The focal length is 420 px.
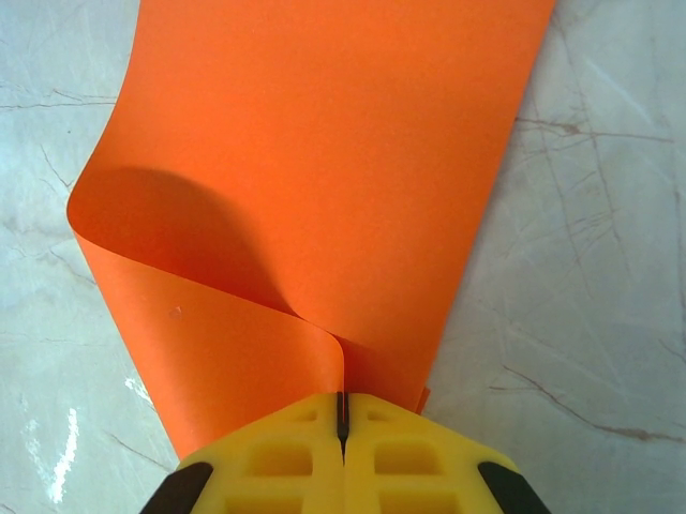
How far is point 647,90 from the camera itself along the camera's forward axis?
0.066 m

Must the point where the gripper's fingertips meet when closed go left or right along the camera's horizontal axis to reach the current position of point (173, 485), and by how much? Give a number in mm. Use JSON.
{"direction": "left", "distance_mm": 24}

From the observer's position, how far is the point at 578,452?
0.076 meters

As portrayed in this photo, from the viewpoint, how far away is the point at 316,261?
91 millimetres

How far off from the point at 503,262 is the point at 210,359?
0.228 feet

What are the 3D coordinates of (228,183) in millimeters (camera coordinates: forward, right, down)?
(98, -25, -17)

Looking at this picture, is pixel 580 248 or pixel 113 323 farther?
pixel 113 323

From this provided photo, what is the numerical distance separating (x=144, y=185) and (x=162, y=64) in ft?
0.098

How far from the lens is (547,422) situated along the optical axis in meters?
0.078

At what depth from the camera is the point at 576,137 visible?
0.231 ft

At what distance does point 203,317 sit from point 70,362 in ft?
0.212

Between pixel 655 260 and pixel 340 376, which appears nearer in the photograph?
pixel 655 260

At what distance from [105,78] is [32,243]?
6.0 centimetres

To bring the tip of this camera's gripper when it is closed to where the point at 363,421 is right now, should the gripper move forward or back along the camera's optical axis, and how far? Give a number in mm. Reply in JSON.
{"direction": "back", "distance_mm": 17}

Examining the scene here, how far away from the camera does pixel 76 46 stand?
114mm

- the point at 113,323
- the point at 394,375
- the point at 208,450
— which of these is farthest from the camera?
the point at 113,323

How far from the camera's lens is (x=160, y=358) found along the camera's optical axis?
10.4 centimetres

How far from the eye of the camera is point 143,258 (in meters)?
0.111

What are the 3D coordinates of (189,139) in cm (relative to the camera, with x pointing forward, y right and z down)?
(10.0, -3.6, -2.8)

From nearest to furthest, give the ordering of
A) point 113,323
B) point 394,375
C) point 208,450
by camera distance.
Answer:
point 208,450 < point 394,375 < point 113,323

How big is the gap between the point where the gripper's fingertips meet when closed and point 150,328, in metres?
0.052

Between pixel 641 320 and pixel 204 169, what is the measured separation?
0.306ft

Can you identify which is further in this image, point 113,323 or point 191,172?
point 113,323

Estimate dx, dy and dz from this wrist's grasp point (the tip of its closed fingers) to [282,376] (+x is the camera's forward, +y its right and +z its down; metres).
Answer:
(0.005, -0.014, -0.008)

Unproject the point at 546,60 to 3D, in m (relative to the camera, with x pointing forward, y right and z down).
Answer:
(0.071, 0.035, -0.034)

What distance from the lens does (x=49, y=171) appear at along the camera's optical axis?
0.412 ft

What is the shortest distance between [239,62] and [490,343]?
7.9 cm
